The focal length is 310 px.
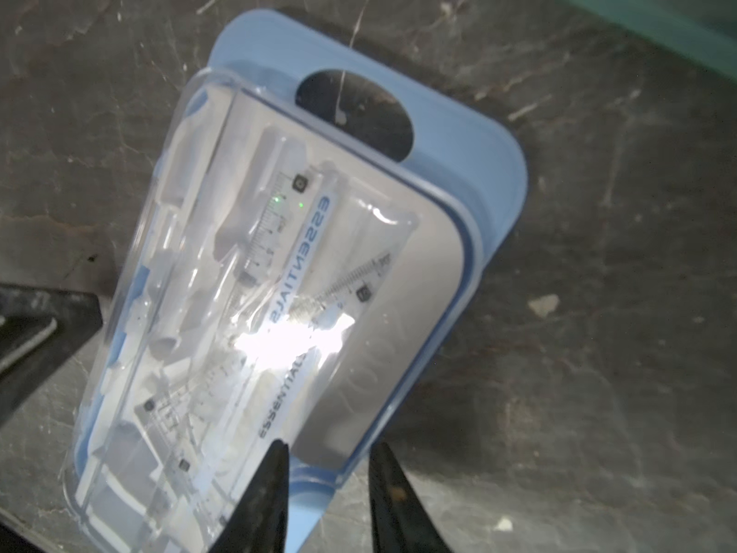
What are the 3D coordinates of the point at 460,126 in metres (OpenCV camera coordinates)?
(0.025, -0.040, 0.092)

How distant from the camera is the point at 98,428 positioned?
12.0cm

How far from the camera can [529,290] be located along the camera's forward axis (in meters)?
0.100

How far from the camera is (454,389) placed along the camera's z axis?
0.355 feet

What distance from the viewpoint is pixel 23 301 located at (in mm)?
87

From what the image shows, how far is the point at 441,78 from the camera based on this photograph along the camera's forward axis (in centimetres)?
9.6

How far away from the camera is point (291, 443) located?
101mm

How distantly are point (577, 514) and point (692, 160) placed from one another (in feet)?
0.331

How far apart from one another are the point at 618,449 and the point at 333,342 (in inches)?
3.56

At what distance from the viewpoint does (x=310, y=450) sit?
0.098m

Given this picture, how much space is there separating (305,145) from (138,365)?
102 mm

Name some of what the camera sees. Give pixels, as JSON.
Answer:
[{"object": "clear ruler", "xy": [264, 229]}]

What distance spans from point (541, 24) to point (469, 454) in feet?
0.402

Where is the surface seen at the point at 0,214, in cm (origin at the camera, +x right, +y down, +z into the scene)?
(-18.9, -3.0, 13.7)

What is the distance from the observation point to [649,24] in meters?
0.086

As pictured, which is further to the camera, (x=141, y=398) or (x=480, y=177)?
(x=141, y=398)

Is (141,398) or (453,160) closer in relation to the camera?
(453,160)

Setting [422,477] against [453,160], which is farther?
[422,477]
